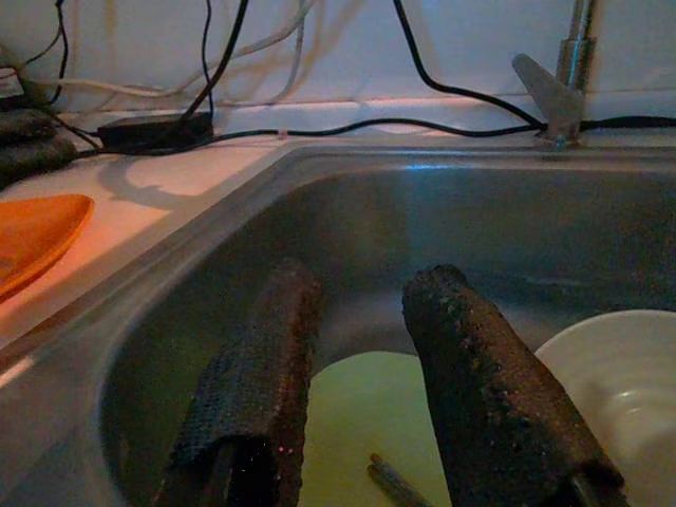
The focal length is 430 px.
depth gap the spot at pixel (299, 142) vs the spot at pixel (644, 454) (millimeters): 216
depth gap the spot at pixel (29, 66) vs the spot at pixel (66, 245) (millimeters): 329
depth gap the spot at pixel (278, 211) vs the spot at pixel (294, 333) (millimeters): 281
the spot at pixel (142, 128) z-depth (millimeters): 520
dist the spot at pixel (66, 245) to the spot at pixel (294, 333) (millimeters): 262
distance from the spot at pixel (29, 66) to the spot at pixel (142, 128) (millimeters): 242
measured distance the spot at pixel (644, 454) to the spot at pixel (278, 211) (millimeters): 310
